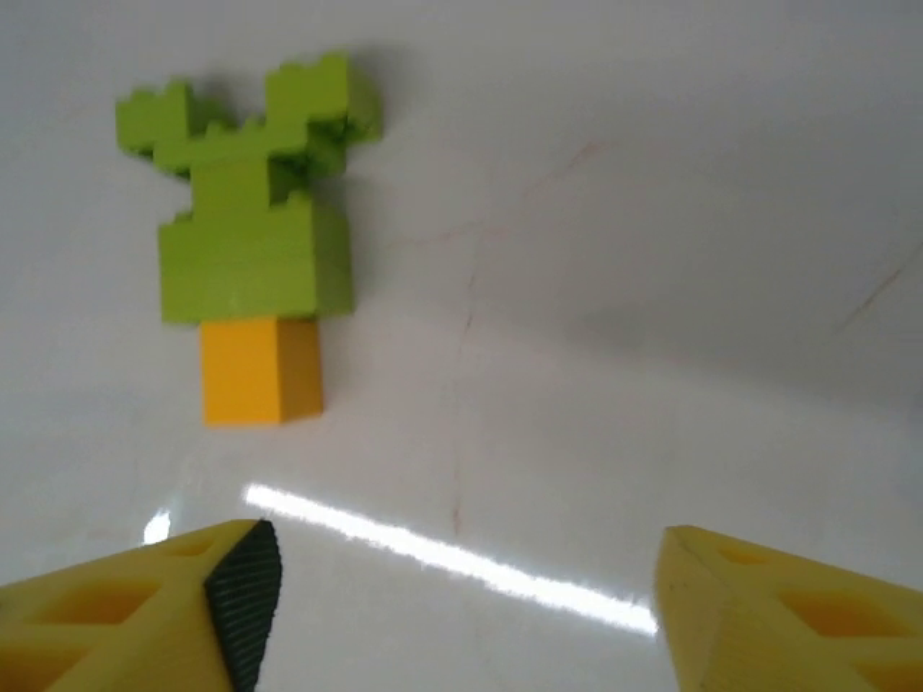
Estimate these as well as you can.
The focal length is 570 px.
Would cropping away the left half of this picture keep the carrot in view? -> No.
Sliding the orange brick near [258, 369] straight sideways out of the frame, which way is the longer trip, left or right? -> Right.
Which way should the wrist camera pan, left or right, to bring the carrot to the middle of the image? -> Left.
